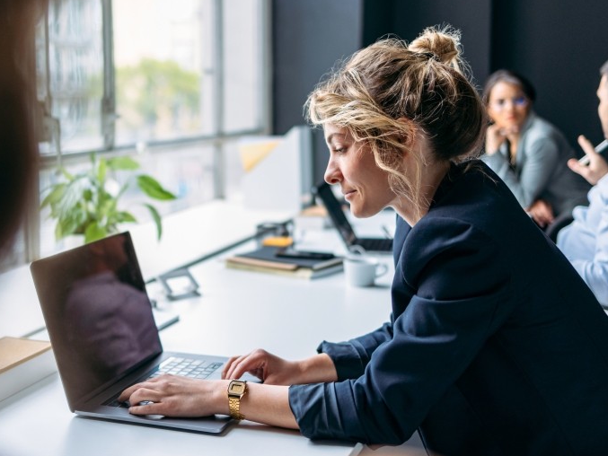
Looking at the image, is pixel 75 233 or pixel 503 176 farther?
pixel 503 176

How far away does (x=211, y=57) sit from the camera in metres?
4.30

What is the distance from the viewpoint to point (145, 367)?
1.52m

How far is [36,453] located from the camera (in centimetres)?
117

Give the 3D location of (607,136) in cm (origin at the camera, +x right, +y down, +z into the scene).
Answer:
(108, -32, 268)

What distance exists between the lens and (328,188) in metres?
2.86

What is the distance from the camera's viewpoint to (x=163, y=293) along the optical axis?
2.14 m

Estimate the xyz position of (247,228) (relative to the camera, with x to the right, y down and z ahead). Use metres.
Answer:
(-0.25, 0.00, 3.26)

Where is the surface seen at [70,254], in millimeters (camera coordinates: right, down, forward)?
(-424, 48, 1355)

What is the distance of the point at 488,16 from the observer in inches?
184

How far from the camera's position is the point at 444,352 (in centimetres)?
116

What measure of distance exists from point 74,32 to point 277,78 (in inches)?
79.8

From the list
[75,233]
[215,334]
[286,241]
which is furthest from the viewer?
[286,241]

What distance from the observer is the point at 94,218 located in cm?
225

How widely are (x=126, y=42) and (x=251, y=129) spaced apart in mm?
1428

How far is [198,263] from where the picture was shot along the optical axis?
2594 millimetres

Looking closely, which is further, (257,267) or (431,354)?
(257,267)

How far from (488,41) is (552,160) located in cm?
109

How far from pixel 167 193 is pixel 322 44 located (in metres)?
2.44

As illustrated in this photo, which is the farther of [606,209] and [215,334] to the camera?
[606,209]

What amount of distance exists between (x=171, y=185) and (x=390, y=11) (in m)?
1.97

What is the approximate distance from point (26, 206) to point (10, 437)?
3.40ft

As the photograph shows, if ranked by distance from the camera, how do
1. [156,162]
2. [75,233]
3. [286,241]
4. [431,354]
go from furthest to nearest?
[156,162], [286,241], [75,233], [431,354]
